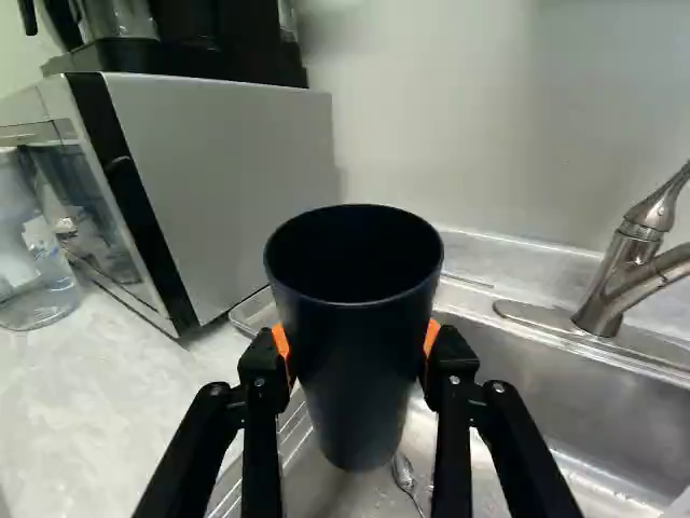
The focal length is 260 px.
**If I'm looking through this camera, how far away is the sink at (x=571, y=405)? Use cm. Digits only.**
36.5

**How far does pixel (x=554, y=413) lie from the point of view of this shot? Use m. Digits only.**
0.381

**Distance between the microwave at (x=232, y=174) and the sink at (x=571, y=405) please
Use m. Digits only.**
0.576

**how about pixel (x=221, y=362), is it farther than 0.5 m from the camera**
no

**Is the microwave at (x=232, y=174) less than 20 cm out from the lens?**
no

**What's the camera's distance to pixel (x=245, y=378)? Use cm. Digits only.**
12.0

